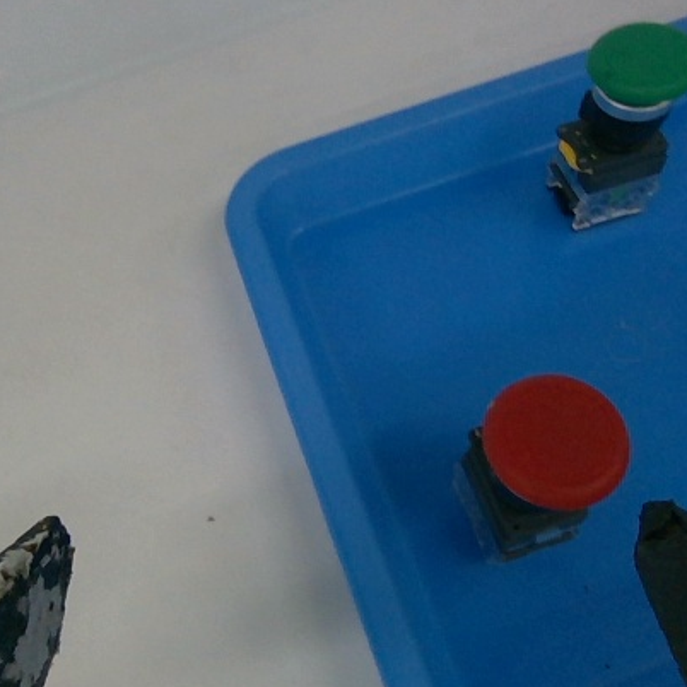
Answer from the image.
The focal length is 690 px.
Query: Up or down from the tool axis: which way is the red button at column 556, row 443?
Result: down
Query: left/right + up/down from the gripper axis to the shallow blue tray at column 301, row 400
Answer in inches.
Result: left by 0.3, then down by 2.5
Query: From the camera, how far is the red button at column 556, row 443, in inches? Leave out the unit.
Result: 7.3
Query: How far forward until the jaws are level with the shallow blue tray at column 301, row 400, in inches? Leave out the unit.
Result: 5.5
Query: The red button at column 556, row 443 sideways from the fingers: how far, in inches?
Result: right by 2.4
